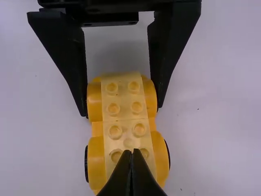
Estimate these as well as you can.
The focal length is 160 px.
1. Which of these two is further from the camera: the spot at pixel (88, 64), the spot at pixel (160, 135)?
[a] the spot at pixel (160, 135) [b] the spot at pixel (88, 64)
b
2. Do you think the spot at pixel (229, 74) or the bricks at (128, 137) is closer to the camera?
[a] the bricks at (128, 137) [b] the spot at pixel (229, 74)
a
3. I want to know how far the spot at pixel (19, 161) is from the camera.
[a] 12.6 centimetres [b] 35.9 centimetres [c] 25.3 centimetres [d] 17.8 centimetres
a
